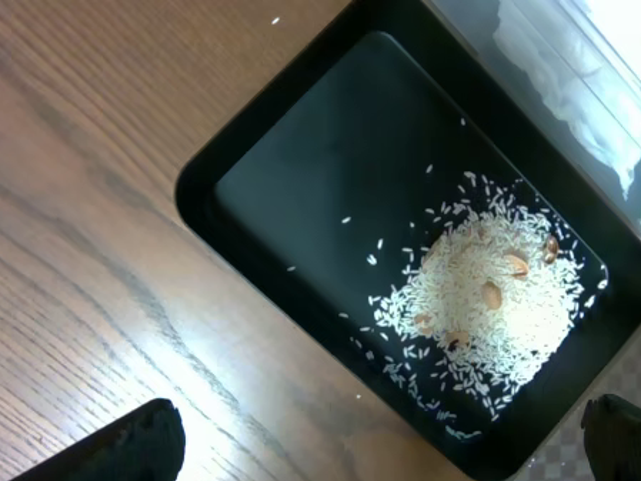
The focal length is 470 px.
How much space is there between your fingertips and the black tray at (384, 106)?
It measures 9.9 in.
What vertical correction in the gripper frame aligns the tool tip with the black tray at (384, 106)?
It's 1.1 in up in the gripper's frame.
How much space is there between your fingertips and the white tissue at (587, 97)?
It measures 10.5 in.
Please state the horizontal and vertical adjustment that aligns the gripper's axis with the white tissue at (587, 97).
It's 5.1 in right and 1.4 in up.
